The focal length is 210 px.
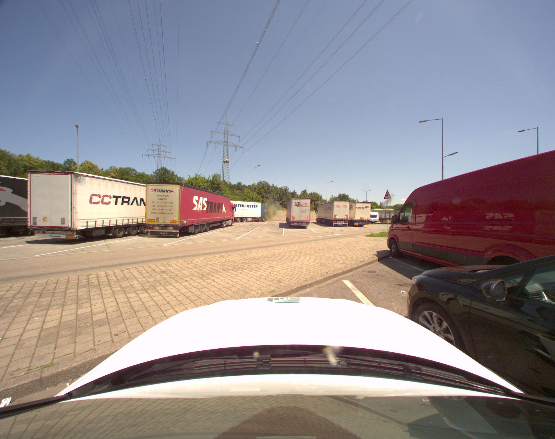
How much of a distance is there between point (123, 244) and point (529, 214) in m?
16.0

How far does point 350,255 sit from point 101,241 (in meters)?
15.0

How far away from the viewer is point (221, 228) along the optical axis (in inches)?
988

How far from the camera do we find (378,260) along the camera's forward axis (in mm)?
7379

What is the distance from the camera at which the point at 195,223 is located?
17728mm

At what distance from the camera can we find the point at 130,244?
12.1 meters

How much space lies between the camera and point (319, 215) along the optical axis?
4343 centimetres

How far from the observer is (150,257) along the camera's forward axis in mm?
8158

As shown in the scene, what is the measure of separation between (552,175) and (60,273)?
35.0 feet

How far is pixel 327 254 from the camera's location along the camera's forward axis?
8053mm

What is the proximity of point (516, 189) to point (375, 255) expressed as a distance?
15.6 ft

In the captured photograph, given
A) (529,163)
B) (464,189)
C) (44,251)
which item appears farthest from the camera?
(44,251)

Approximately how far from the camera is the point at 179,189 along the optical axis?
1493 centimetres

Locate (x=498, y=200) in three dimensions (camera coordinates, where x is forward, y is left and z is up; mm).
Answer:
(3853, -4024, 316)

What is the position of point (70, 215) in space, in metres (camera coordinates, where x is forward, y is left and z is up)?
(11.45, 11.65, 0.14)

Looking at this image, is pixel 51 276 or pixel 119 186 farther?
pixel 119 186

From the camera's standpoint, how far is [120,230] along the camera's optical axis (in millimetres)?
14756

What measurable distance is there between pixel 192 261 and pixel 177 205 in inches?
378

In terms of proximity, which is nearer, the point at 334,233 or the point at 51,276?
the point at 51,276

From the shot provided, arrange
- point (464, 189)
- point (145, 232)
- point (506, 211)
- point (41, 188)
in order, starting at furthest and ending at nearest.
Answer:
point (145, 232) → point (41, 188) → point (464, 189) → point (506, 211)

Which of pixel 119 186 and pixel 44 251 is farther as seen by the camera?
pixel 119 186

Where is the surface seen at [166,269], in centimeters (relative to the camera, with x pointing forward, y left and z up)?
(566, 314, -138)

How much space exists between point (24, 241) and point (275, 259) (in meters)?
16.2
